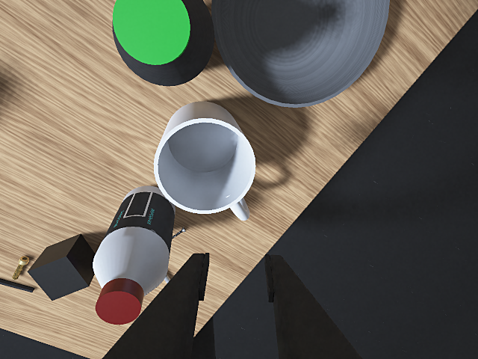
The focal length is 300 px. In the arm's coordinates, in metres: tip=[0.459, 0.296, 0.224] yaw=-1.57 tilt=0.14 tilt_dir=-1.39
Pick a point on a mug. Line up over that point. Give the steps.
Mug: at (205, 161)
Where the gripper would land: (216, 158)
Error right in the image: about -0.012 m
Error up in the image: about -0.003 m
Image right, in the arm's axes = (cos(yaw), sin(yaw)) = (cos(-1.57), sin(-1.57)) = (0.001, -1.000)
Image up, in the arm's axes = (-sin(yaw), cos(yaw)) = (1.000, 0.001)
Move = error right * image right + error up * image up = -0.012 * (0.001, -1.000) + (-0.003) * (1.000, 0.001) = (-0.003, 0.012) m
Target = tip + move = (0.459, 0.296) + (-0.003, 0.012) = (0.456, 0.308) m
Distance to move = sqrt((-0.003)^2 + 0.012^2) = 0.012 m
Lined up before the move (within 0.02 m)? 0.012 < 0.02, so yes
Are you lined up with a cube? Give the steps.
Cube: at (64, 267)
Where the gripper would land: (216, 158)
Error right in the image: about -0.157 m
Error up in the image: about -0.101 m
Image right, in the arm's axes = (cos(yaw), sin(yaw)) = (cos(-1.57), sin(-1.57)) = (0.001, -1.000)
Image up, in the arm's axes = (-sin(yaw), cos(yaw)) = (1.000, 0.001)
Move = error right * image right + error up * image up = -0.157 * (0.001, -1.000) + (-0.101) * (1.000, 0.001) = (-0.101, 0.157) m
Target = tip + move = (0.459, 0.296) + (-0.101, 0.157) = (0.358, 0.453) m
Distance to move = sqrt((-0.101)^2 + 0.157^2) = 0.187 m
Lined up (within 0.02 m)? 0.187 >= 0.02, so no
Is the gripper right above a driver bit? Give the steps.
Driver bit: at (16, 286)
Where the gripper would land: (216, 158)
Error right in the image: about -0.233 m
Error up in the image: about -0.152 m
Image right, in the arm's axes = (cos(yaw), sin(yaw)) = (cos(-1.57), sin(-1.57)) = (0.001, -1.000)
Image up, in the arm's axes = (-sin(yaw), cos(yaw)) = (1.000, 0.001)
Move = error right * image right + error up * image up = -0.233 * (0.001, -1.000) + (-0.152) * (1.000, 0.001) = (-0.152, 0.233) m
Target = tip + move = (0.459, 0.296) + (-0.152, 0.233) = (0.307, 0.529) m
Distance to move = sqrt((-0.152)^2 + 0.233^2) = 0.278 m
Lined up (within 0.02 m)? 0.278 >= 0.02, so no
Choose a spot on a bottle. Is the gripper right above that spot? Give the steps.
Bottle: at (134, 254)
Where the gripper would land: (216, 158)
Error right in the image: about -0.070 m
Error up in the image: about -0.040 m
Image right, in the arm's axes = (cos(yaw), sin(yaw)) = (cos(-1.57), sin(-1.57)) = (0.001, -1.000)
Image up, in the arm's axes = (-sin(yaw), cos(yaw)) = (1.000, 0.001)
Move = error right * image right + error up * image up = -0.070 * (0.001, -1.000) + (-0.040) * (1.000, 0.001) = (-0.040, 0.070) m
Target = tip + move = (0.459, 0.296) + (-0.040, 0.070) = (0.419, 0.366) m
Distance to move = sqrt((-0.040)^2 + 0.070^2) = 0.081 m
Lined up (within 0.02 m)? 0.081 >= 0.02, so no
